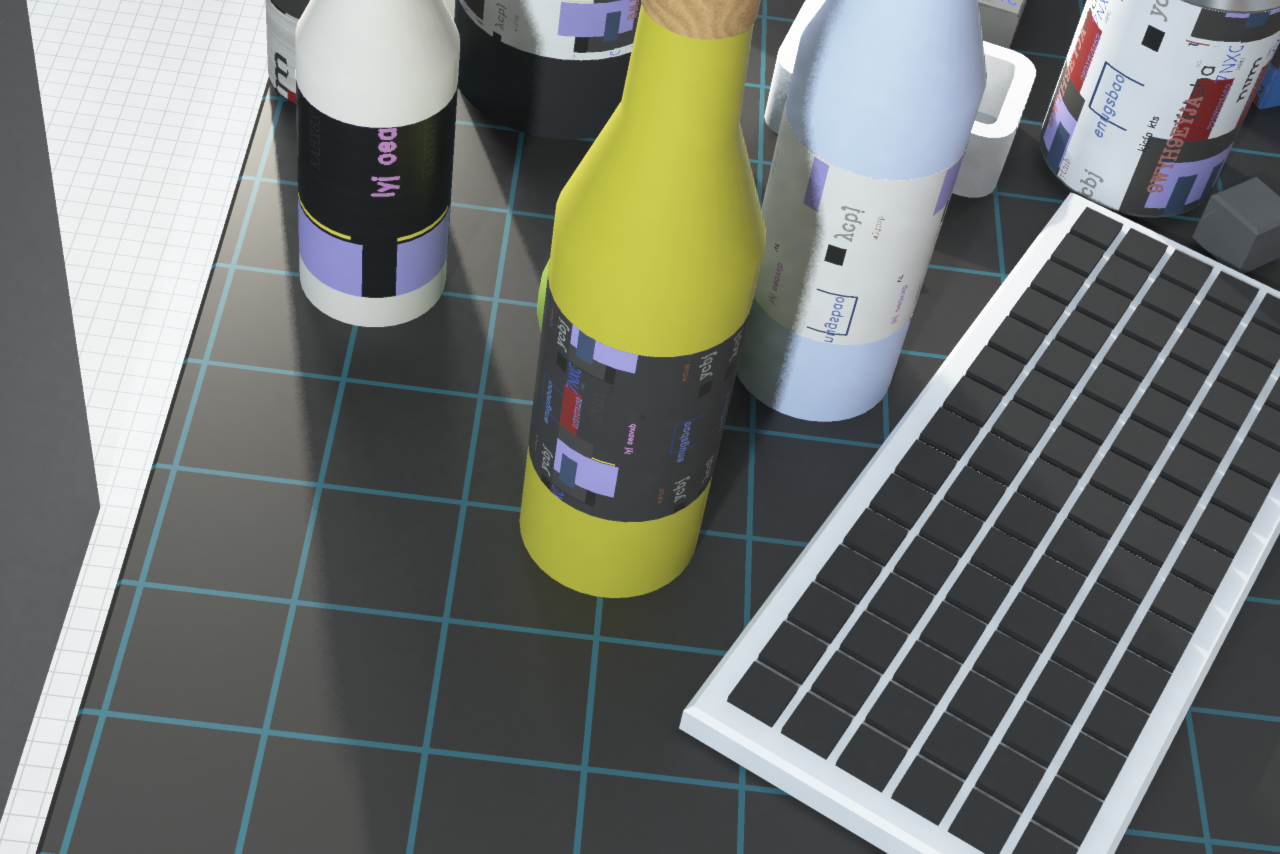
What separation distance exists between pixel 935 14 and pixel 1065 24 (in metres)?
0.318

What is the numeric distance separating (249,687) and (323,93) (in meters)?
0.190

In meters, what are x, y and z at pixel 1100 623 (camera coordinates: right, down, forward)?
(0.148, 0.063, 0.621)

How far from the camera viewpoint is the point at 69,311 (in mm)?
1477

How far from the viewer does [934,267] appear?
0.748 m

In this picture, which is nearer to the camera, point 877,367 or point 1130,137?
point 877,367

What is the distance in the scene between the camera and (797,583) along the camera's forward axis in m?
0.621

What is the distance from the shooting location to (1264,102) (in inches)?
32.90

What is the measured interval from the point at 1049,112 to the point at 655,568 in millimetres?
293

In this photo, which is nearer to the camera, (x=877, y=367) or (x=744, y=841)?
(x=744, y=841)

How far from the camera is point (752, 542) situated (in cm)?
64.8

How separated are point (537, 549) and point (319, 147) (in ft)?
0.495

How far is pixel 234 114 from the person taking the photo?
2.020 m

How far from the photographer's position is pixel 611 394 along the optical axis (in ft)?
1.817

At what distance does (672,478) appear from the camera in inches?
23.03

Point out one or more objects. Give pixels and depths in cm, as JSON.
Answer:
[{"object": "block", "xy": [1242, 226], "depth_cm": 75.1}]

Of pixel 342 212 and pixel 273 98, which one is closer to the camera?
pixel 342 212

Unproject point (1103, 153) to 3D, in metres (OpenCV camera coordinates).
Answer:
(0.183, -0.108, 0.761)
